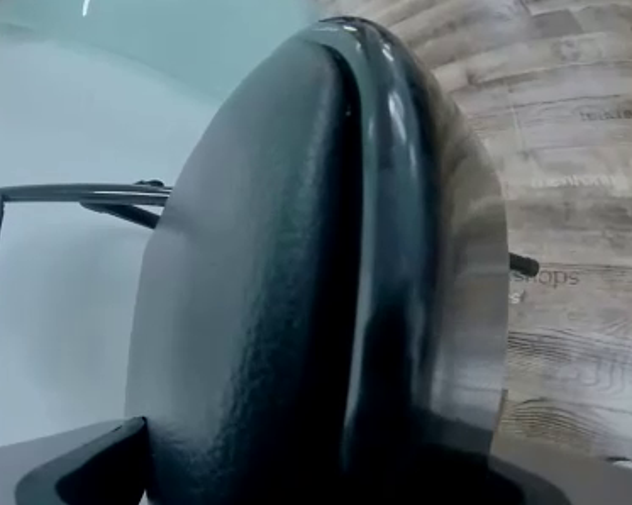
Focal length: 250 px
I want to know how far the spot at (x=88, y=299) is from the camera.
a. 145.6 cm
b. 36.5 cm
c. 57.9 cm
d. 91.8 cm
b.
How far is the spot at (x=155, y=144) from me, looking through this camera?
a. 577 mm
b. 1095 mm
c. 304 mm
a.
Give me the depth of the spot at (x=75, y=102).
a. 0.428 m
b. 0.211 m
a.
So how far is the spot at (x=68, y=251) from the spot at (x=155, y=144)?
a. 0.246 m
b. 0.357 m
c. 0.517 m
b.
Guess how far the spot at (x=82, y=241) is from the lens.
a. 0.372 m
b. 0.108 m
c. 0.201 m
a.
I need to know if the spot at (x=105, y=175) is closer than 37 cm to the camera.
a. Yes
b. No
b.
